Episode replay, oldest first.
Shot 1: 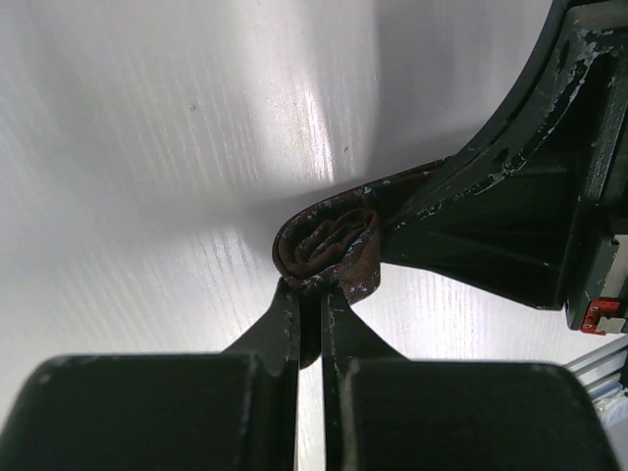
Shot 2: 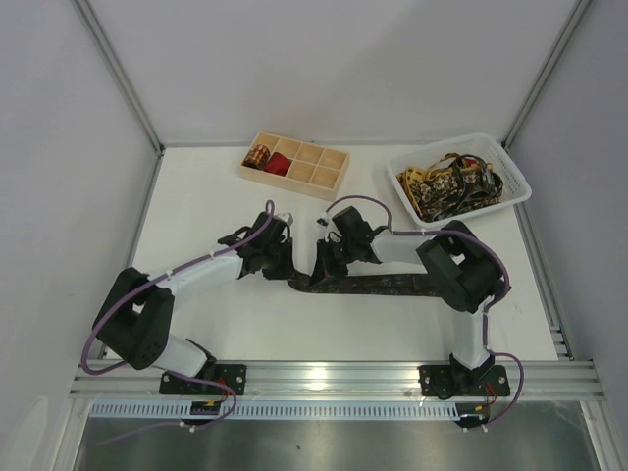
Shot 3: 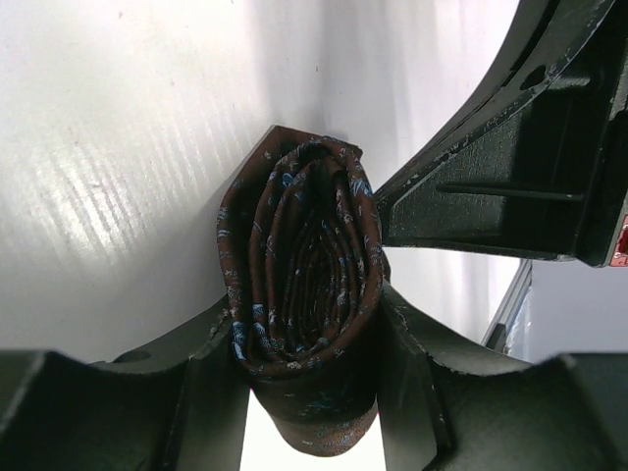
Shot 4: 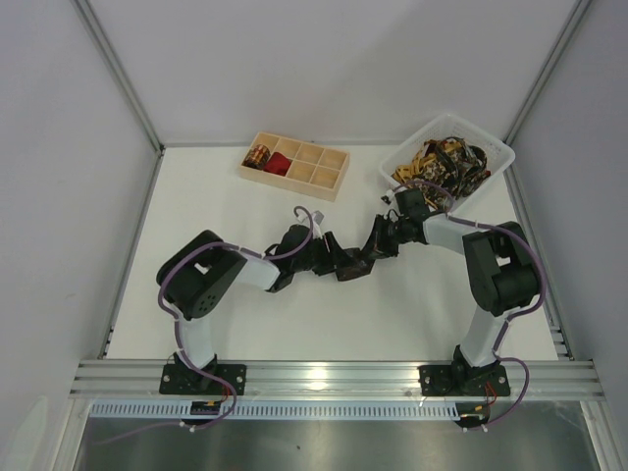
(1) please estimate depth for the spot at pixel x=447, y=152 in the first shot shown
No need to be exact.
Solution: roughly 8 inches
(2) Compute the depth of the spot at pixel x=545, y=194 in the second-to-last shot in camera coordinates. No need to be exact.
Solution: roughly 5 inches
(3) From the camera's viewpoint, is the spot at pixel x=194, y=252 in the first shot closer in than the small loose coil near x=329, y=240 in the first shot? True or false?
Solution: false
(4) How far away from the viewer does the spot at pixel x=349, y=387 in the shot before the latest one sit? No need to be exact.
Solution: roughly 4 inches
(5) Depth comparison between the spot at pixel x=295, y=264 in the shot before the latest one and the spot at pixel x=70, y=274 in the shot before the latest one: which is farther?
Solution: the spot at pixel x=295, y=264 in the shot before the latest one
